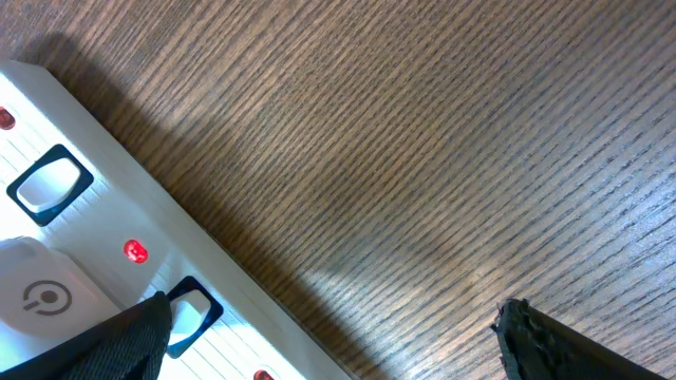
Find the distance between point <223, 345> and point <433, 296>. Answer in cm.

7 cm

what depth is point <360, 162> at
Answer in cm.

10 cm

Quick one: depth of point <223, 345> in cm?

10 cm

